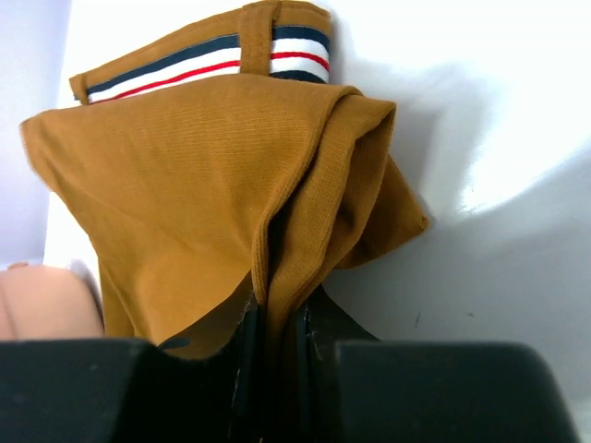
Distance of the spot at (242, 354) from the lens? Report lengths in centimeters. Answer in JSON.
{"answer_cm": 7.3}
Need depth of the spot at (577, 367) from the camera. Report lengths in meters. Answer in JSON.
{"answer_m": 0.092}
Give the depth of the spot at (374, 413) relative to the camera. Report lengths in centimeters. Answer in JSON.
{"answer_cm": 3.0}
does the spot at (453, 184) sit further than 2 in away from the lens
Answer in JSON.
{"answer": true}
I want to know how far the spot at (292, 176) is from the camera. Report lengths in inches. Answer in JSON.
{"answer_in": 4.0}
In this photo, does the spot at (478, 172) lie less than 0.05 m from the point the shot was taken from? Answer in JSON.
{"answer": false}
